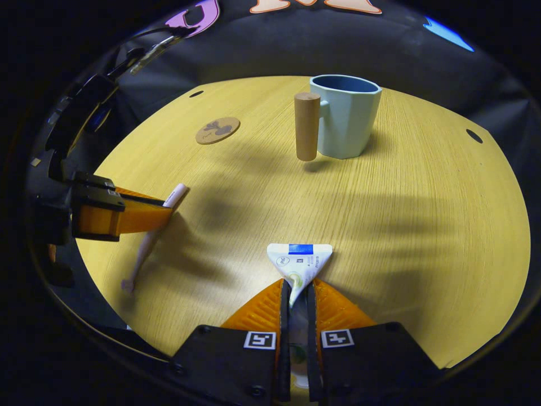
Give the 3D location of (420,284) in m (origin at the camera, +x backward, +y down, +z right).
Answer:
(-0.102, 0.083, 0.129)

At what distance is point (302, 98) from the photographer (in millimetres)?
125

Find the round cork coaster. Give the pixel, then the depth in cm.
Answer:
(217, 130), 27.1 cm

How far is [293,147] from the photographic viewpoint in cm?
21.9

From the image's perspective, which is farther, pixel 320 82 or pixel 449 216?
pixel 320 82

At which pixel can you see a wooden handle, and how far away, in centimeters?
(307, 127), 14.7 centimeters

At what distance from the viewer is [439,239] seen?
0.116 metres

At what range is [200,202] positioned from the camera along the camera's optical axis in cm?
19.7

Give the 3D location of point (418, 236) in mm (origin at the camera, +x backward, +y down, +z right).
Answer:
(-126, 36, 139)

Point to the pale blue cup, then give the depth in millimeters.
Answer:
(346, 115), 146 millimeters

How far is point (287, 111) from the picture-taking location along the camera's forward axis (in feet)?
0.898

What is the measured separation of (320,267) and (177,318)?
0.156 metres

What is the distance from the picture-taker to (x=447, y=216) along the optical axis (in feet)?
0.408

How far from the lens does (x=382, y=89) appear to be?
0.313m

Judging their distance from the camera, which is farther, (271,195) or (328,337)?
(271,195)

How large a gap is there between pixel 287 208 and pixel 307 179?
0.146 ft

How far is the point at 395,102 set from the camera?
264mm

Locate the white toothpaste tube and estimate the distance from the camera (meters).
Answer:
(300, 261), 0.129 meters

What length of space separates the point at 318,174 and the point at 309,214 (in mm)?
55

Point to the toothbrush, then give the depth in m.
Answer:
(175, 194), 0.200 m

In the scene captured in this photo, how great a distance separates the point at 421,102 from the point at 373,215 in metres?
0.427

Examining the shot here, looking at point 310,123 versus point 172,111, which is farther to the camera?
point 172,111
